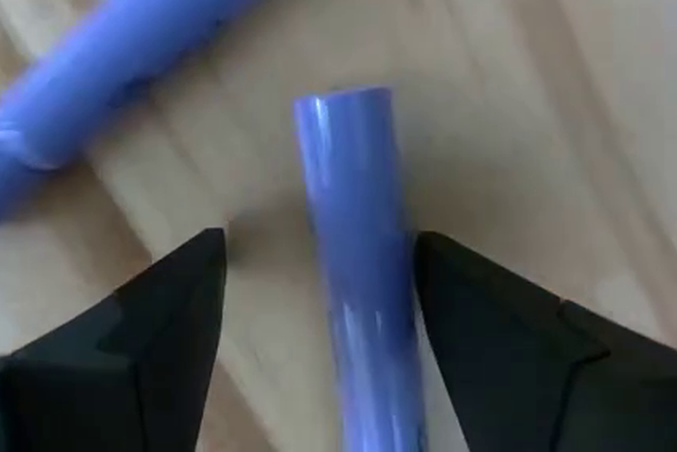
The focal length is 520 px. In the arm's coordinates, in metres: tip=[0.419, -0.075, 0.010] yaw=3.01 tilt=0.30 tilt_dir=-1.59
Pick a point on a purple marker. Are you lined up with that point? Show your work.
Purple marker: pixel (359, 260)
Spot straight below the gripper: (331, 258)
Gap right in the image ≈ 0.005 m
Gap up in the image ≈ 0.003 m
Image right, in the arm's axes = (cos(yaw), sin(yaw)) = (cos(3.01), sin(3.01)) = (-0.991, 0.131)
Image up, in the arm's axes = (-sin(yaw), cos(yaw)) = (-0.131, -0.991)
Move = gap right × image right + gap up × image up = 0.005 × (-0.991, 0.131) + 0.003 × (-0.131, -0.991) = (-0.005, -0.002) m
Target = tip + move = (0.419, -0.075) + (-0.005, -0.002) = (0.414, -0.077) m
Distance to move = √((-0.005)² + (-0.002)²) = 0.005 m
Lined up (within 0.02 m)? 0.005 < 0.02, so yes
